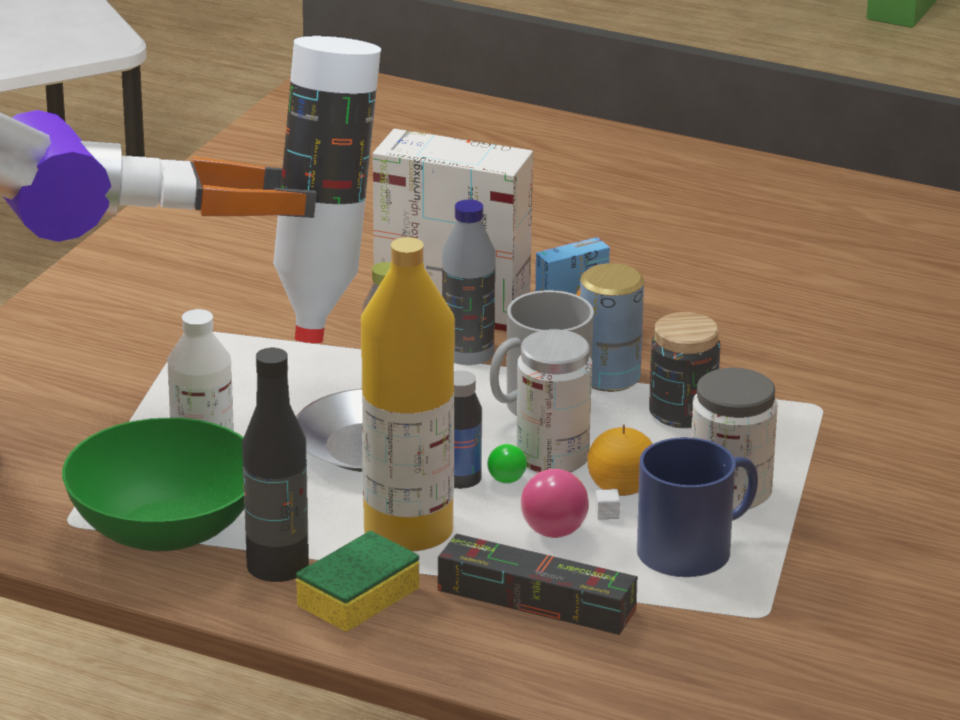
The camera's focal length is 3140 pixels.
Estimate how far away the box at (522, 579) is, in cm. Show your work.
Real size ≈ 19.3 cm
Opposite edges: (437, 559), (636, 607)
Size in pixels = √((636 − 437)² + (607 − 559)²) = 205 px
Depth = focal length × real size ÷ size in pixels = 3140 × 19.3 ÷ 205 = 295.6 cm
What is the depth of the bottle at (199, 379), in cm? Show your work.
Real size ≈ 10.9 cm
Opposite edges: (197, 310), (201, 419)
Size in pixels = √((201 − 197)² + (419 − 310)²) = 109 px
Depth = focal length × real size ÷ size in pixels = 3140 × 10.9 ÷ 109 = 314.0 cm
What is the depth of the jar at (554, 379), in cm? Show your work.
Real size ≈ 13.8 cm
Opposite edges: (554, 330), (554, 468)
Size in pixels = 468 − 330 = 138 px
Depth = focal length × real size ÷ size in pixels = 3140 × 13.8 ÷ 138 = 314.0 cm
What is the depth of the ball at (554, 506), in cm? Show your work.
Real size ≈ 6.5 cm
Opposite edges: (554, 469), (554, 537)
Size in pixels = 537 − 469 = 68 px
Depth = focal length × real size ÷ size in pixels = 3140 × 6.5 ÷ 68 = 300.1 cm
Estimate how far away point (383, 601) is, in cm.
293.5
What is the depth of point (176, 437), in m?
3.12
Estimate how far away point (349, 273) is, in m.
3.22
